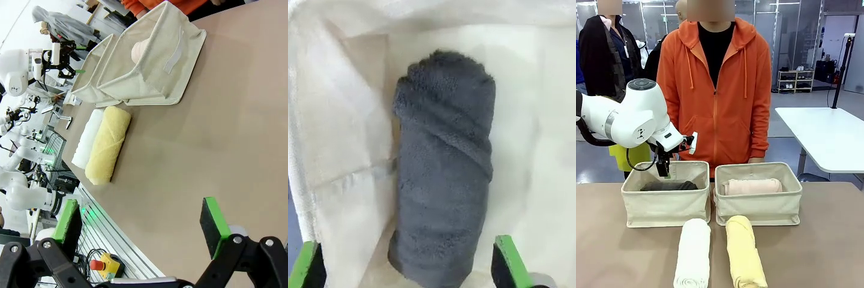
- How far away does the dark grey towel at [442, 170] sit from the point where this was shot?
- The picture puts the dark grey towel at [442, 170] at a depth of 8.3 inches.
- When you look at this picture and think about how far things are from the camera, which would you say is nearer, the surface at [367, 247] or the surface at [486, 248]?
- Of the surface at [367, 247] and the surface at [486, 248], the camera is closer to the surface at [367, 247].
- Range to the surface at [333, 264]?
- From where the picture was taken, the surface at [333, 264] is about 8.6 inches away.
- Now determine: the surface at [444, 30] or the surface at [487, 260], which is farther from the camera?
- Between the surface at [444, 30] and the surface at [487, 260], the more distant from the lens is the surface at [487, 260].
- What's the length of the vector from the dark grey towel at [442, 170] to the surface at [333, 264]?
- The direct distance between the dark grey towel at [442, 170] and the surface at [333, 264] works out to 4.5 inches.
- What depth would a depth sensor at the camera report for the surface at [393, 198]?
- The surface at [393, 198] has a depth from the camera of 11.0 inches.
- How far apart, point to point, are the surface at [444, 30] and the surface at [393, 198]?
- distance from the surface at [444, 30] to the surface at [393, 198] is roughly 6.3 inches
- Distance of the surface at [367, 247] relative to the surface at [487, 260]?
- A string stretched from the surface at [487, 260] to the surface at [367, 247] would measure 5.1 inches.
